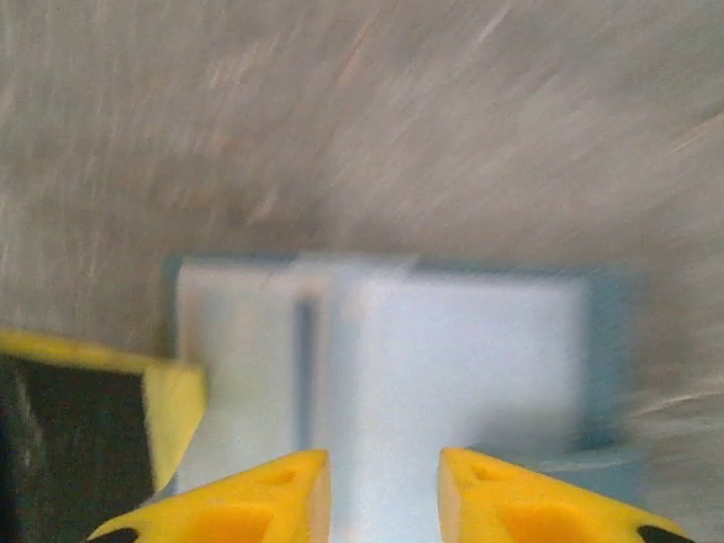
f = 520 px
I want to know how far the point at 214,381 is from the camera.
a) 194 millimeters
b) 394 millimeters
a) 194 millimeters
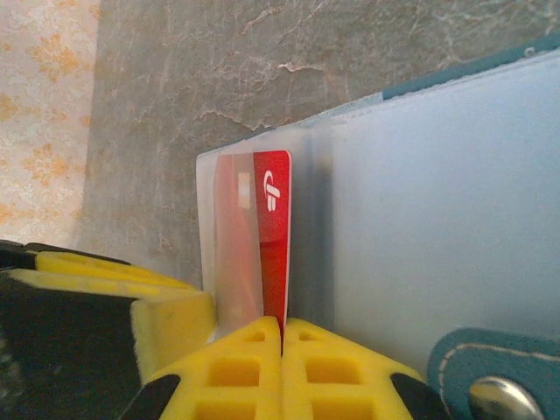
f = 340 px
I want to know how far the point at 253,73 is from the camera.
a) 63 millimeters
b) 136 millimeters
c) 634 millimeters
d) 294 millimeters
b) 136 millimeters
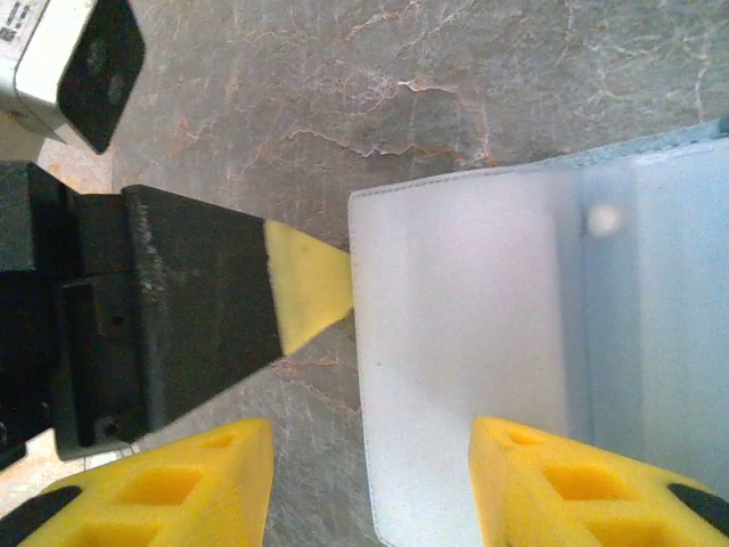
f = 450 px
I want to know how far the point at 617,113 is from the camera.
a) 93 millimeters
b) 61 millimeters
a) 93 millimeters
